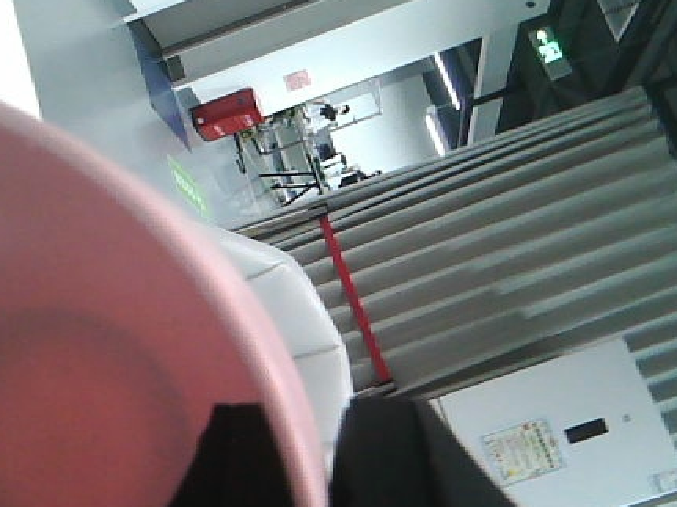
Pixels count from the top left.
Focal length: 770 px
> I want the depth gap: how far behind point [242, 328] is point [570, 426]?
A) 270.3 cm
B) 470.7 cm
A
> Could you work out the distance between point [643, 441] and point [384, 459]?
A) 293.0 cm
B) 149.6 cm
A
> Is it point [264, 418] or point [643, 441] that's closer to the camera?
A) point [643, 441]
B) point [264, 418]
B
